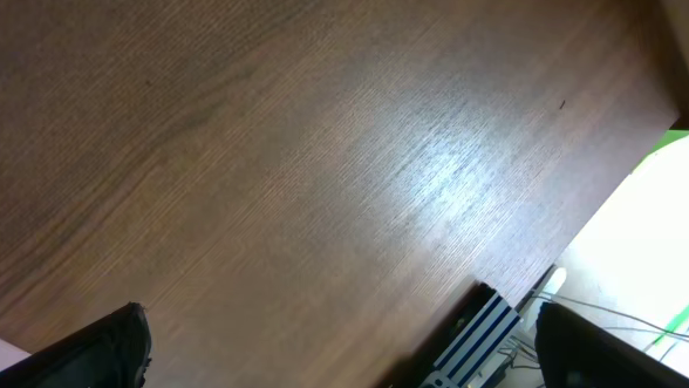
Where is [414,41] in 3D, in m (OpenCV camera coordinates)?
(0.062, -0.137, 0.339)

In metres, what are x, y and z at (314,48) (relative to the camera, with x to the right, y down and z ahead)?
(-0.025, -0.120, 0.310)

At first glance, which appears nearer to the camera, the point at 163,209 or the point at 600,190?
the point at 163,209

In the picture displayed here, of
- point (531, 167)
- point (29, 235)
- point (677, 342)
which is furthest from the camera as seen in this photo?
point (677, 342)

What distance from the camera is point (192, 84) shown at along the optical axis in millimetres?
283

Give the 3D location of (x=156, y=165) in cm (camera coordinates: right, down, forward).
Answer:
(-14.5, -2.2, 28.7)

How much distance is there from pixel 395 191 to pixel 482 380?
0.752 ft

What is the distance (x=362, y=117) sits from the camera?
33.8cm

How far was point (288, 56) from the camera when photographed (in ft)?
0.996

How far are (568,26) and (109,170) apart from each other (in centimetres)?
45.5

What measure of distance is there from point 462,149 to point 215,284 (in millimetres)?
266

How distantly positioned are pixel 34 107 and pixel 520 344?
1.778 feet

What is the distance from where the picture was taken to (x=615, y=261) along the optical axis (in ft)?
1.742

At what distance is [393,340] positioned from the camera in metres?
0.406

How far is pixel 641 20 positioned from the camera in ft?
1.413

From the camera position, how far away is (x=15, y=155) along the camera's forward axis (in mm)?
254

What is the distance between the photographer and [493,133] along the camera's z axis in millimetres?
392

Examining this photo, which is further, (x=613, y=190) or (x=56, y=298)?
(x=613, y=190)

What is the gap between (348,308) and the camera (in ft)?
1.239

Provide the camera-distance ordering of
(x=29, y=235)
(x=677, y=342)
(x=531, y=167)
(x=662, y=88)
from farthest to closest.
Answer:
(x=677, y=342) > (x=662, y=88) > (x=531, y=167) > (x=29, y=235)

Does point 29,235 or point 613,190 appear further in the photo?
point 613,190

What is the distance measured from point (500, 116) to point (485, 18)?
97 mm

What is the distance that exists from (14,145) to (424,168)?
0.328 metres
